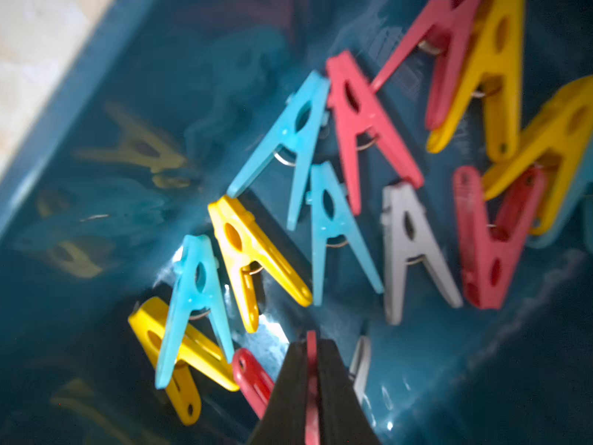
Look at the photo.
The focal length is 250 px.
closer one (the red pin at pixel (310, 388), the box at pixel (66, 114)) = the box
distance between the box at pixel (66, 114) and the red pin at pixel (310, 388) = 86 mm
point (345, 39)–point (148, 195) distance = 89 mm
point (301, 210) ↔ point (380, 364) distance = 81 mm
